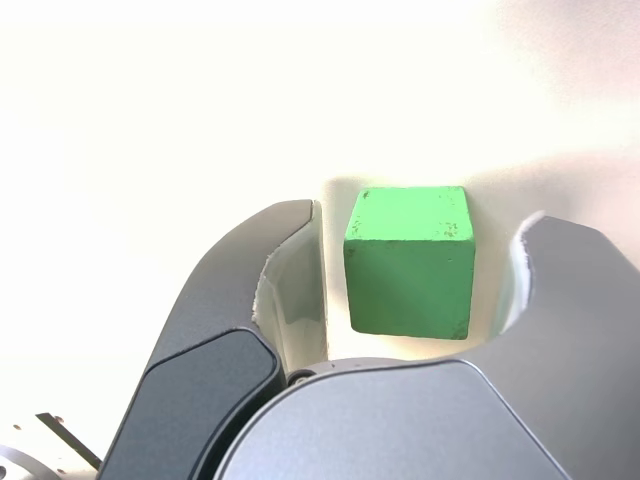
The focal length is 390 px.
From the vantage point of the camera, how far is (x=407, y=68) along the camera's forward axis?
0.427 ft

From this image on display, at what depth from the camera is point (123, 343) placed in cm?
24.8

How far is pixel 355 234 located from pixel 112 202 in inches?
5.34

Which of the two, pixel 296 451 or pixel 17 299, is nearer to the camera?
pixel 296 451

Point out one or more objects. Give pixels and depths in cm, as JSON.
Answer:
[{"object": "green cube", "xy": [410, 264], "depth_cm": 11.3}]

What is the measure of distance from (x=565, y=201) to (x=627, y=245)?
2.8cm

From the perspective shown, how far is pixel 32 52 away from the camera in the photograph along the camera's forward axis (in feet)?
0.520

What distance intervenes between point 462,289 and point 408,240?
2.2 cm

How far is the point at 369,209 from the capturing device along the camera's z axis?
13.1cm

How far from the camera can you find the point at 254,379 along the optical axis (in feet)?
0.216

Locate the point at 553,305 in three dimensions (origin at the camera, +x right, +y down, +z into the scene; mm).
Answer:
(42, 12, 69)

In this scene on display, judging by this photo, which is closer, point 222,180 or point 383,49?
point 383,49

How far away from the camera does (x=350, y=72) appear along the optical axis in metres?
0.135

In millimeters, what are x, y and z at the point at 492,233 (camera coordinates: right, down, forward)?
(69, -3, 152)

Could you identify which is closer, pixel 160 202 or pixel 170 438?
pixel 170 438

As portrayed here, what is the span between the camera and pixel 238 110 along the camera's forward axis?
15.2cm

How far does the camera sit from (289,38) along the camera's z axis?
13.3 cm
